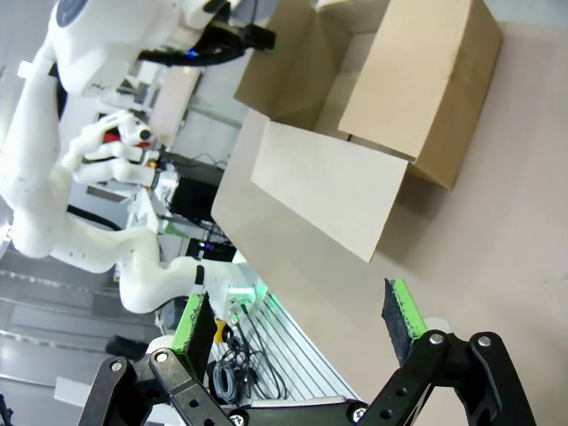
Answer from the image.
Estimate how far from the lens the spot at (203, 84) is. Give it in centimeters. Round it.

454 cm.

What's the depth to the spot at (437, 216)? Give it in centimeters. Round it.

39 cm.

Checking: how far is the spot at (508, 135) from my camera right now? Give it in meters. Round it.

0.32 m.

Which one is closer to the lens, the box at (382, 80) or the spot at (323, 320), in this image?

The box at (382, 80).

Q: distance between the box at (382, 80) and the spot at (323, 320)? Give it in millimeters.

380 mm.

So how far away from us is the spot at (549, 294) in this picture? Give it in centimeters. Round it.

25 cm.

